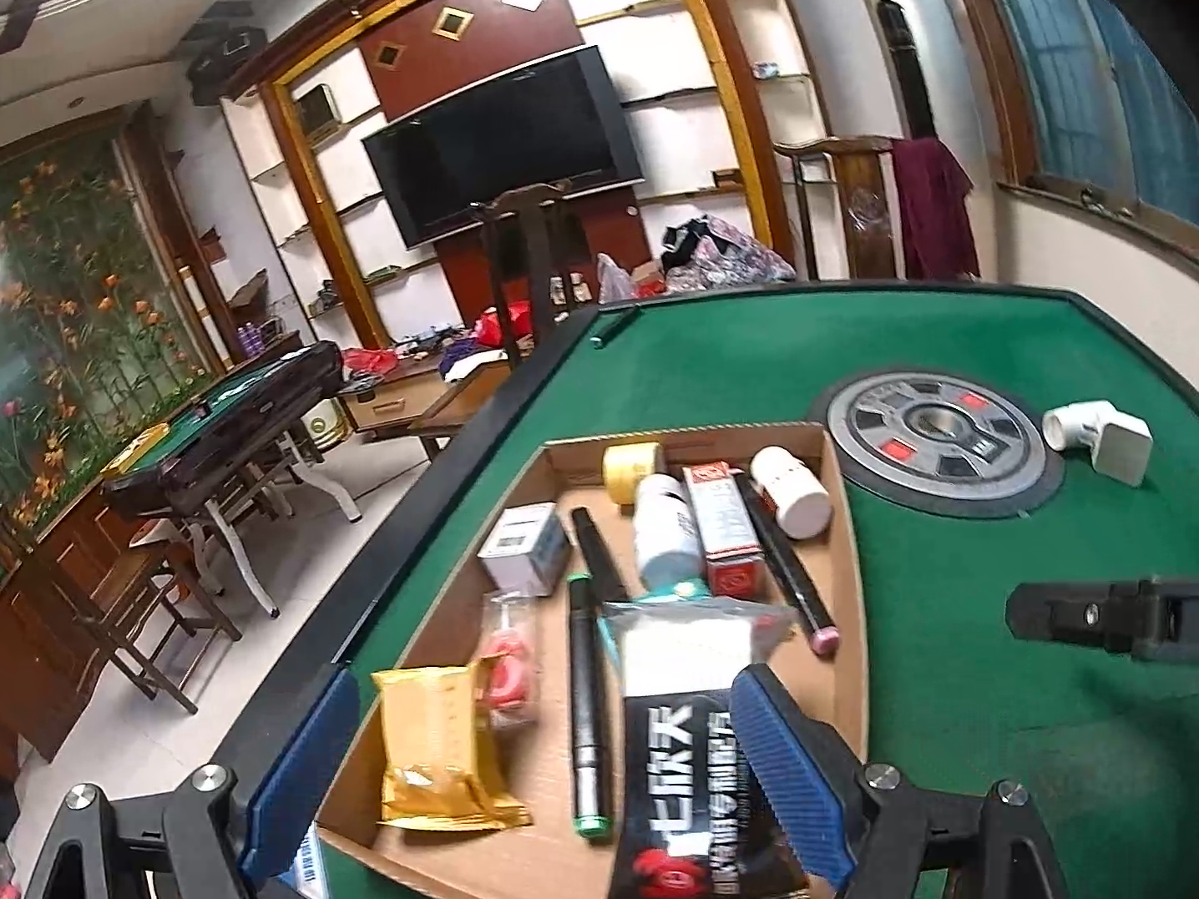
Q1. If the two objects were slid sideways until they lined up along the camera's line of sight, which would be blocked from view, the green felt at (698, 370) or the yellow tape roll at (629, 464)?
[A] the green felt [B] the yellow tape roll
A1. A

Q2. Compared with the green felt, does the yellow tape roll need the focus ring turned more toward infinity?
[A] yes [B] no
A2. B

